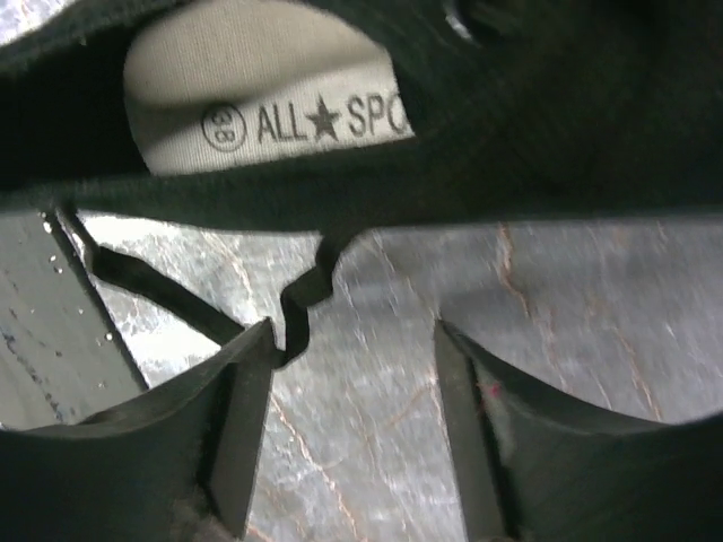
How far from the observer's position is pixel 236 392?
10.2 centimetres

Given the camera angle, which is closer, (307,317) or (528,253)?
(528,253)

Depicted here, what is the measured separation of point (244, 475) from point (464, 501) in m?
0.056

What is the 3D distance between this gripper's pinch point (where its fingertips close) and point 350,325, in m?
0.012

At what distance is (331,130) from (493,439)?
84mm

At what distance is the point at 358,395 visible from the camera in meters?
0.176

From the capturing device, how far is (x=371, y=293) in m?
0.153

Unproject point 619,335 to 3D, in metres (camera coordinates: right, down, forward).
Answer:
(0.081, 0.020, 0.137)

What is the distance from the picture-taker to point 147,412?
77mm

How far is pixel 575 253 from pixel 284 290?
0.096m

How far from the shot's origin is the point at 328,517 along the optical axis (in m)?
0.219

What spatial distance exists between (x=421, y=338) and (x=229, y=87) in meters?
0.100

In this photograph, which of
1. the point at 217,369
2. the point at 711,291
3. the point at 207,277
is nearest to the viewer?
the point at 217,369

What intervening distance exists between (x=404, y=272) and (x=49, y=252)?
0.151m

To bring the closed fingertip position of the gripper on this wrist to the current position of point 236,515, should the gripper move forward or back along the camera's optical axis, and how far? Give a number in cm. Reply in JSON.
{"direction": "back", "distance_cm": 4.6}

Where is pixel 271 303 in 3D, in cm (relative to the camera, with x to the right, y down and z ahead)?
(-3.3, 1.2, 16.6)

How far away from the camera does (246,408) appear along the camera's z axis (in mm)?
111

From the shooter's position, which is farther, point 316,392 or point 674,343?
point 316,392

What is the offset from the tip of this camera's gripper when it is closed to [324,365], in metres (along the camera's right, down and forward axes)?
(-0.012, 0.016, 0.025)

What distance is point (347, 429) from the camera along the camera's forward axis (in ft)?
0.612

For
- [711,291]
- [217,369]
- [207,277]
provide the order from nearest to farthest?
[217,369] < [711,291] < [207,277]

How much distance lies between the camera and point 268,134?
4.68 inches

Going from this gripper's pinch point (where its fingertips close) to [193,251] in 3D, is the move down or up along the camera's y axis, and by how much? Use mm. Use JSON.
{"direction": "up", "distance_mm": 28}

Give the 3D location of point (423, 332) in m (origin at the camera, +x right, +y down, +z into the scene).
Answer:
(0.022, 0.021, 0.155)

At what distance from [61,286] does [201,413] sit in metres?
0.151

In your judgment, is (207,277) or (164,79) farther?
(207,277)

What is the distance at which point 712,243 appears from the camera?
0.118 m
